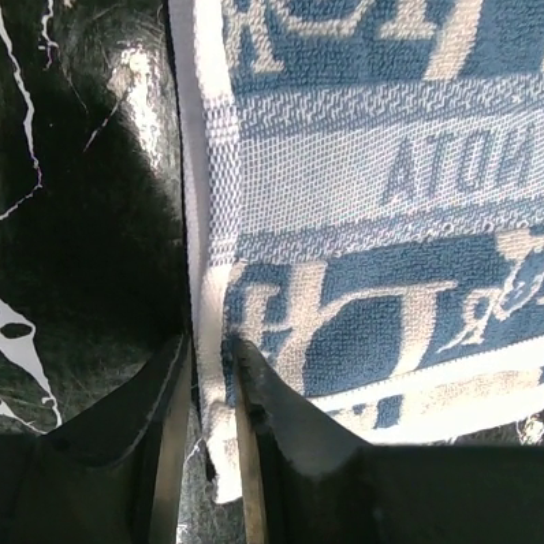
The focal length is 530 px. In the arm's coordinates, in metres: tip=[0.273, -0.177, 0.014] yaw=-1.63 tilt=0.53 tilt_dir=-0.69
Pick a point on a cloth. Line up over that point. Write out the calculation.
Cloth: pixel (416, 130)
Spot straight below the gripper: (207, 352)
Offset right in the picture ≈ 0.057 m
Offset up in the picture ≈ 0.059 m
Picture right, in the arm's axes = (cos(yaw), sin(yaw)) = (cos(-1.63), sin(-1.63)) = (-0.059, -0.998)
Picture up, in the arm's axes = (-sin(yaw), cos(yaw)) = (0.998, -0.059)
Move = offset right · picture right + offset up · picture up = 0.057 · (-0.059, -0.998) + 0.059 · (0.998, -0.059) = (0.056, -0.060) m
Target = tip + move = (0.273, -0.177) + (0.056, -0.060) = (0.329, -0.237) m
Length of the move = √(0.056² + (-0.060)²) = 0.082 m
Lined up before the move (within 0.02 m)? 0.082 ≥ 0.02, so no
